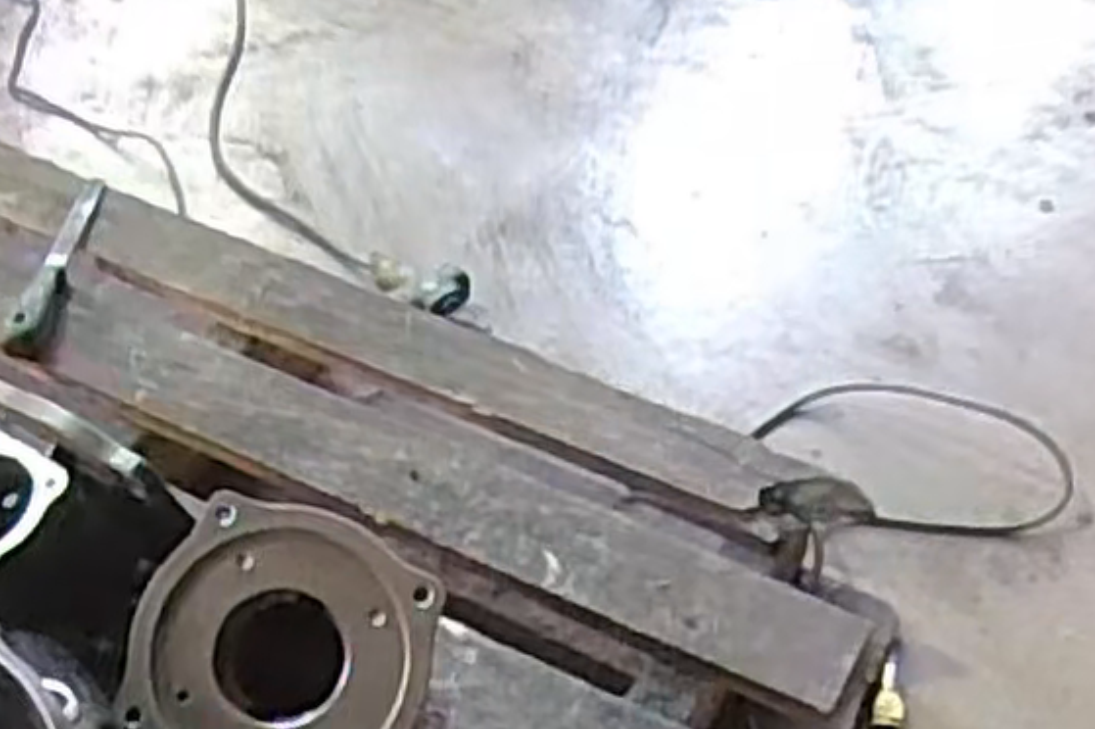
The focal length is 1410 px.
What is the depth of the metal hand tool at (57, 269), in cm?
114.9
